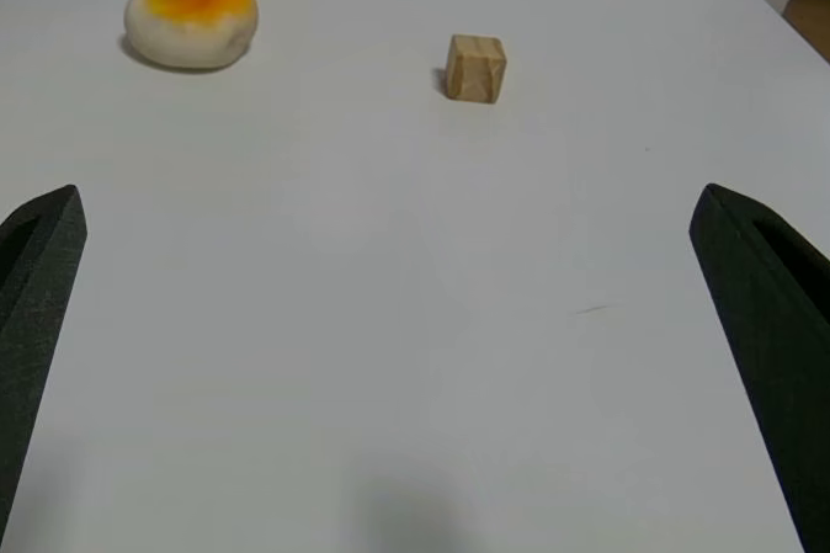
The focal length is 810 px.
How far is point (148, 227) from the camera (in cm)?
29.9
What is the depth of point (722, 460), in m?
0.240
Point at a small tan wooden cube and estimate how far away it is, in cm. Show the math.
Position in the image: (477, 59)
Endpoints: (472, 101), (479, 38)
Size in pixels = √((479 - 472)² + (101 - 38)²) = 63 px
Physical size ≈ 3.1 cm
Distance = focal length · physical size / size in pixels = 810 · 3.1 / 63 = 39.9 cm
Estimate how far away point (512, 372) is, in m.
0.259
